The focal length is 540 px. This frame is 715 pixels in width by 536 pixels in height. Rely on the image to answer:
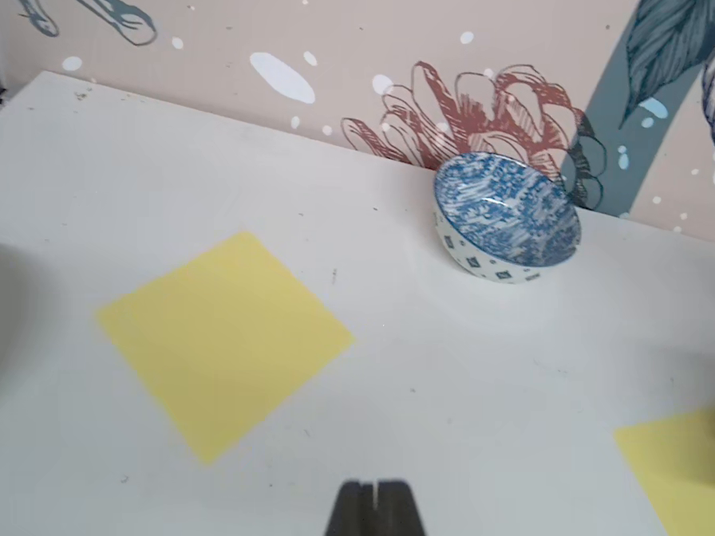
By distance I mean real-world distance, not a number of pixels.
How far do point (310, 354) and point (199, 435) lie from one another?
8.0cm

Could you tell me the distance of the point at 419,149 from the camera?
0.514 metres

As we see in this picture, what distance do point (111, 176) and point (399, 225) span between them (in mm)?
231

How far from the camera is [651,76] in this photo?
0.452m

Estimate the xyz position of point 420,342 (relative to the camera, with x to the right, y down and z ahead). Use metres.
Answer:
(0.045, 0.047, 0.383)

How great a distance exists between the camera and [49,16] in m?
0.456

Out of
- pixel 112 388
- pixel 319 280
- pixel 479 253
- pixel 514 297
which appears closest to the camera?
pixel 112 388

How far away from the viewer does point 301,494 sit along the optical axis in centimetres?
30.8

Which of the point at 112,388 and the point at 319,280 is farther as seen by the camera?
the point at 319,280

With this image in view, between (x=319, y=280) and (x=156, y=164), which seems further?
(x=156, y=164)

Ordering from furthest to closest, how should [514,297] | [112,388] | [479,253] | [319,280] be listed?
[514,297] → [319,280] → [479,253] → [112,388]

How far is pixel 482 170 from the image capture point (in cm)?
44.7

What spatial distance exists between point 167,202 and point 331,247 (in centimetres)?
12.9

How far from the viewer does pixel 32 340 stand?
1.086ft

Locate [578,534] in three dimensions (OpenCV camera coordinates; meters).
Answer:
(0.128, 0.141, 0.322)

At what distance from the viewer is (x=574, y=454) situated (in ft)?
1.158

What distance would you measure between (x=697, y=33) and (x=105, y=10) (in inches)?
19.92

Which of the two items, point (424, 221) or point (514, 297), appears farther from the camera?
point (424, 221)

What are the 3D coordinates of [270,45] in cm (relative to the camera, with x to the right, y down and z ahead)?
(-7.6, -18.5, 45.9)

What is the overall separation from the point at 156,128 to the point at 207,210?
4.18 inches

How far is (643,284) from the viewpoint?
467 millimetres

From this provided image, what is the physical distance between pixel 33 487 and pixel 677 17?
0.534m

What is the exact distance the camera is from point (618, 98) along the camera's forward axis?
467 mm
